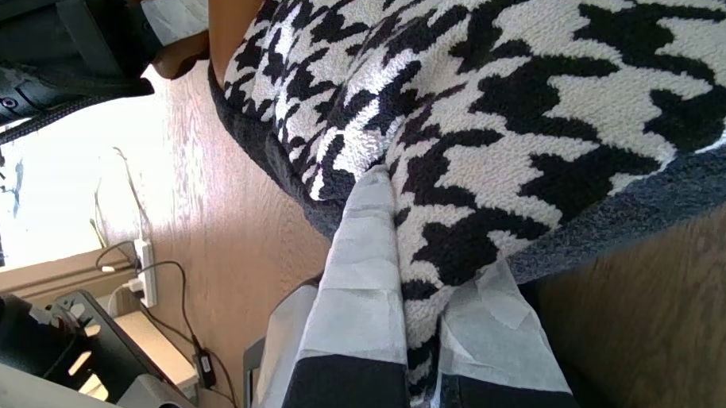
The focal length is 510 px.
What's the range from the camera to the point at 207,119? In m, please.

I'd say 1.103 m.

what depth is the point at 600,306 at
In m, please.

Close to 0.600 m.

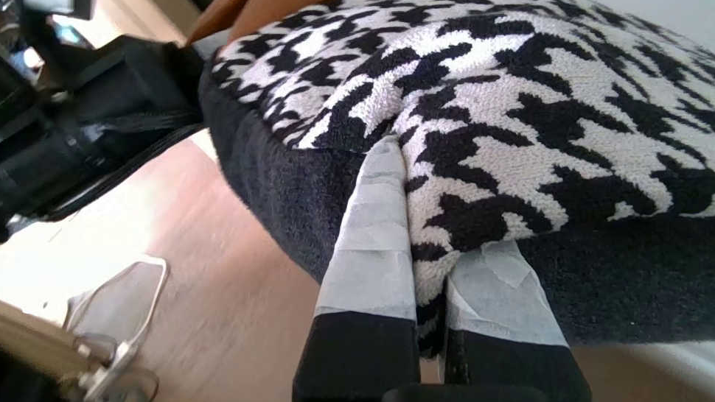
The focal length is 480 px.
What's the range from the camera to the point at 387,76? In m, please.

I'd say 0.148 m.

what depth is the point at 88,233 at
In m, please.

Close to 2.163 m.

